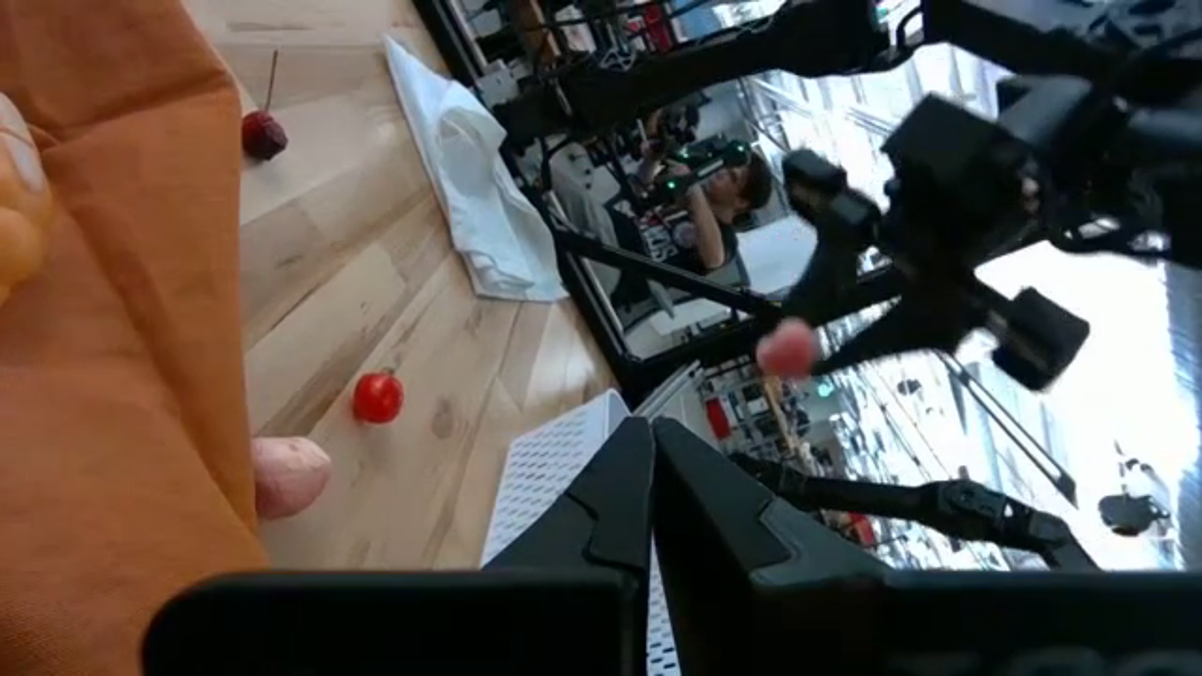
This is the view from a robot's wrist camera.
What translation vector, in meters, points from the camera to the red ball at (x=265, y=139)? Axes: x right, y down, z forward. -> [-0.169, -0.101, 0.300]
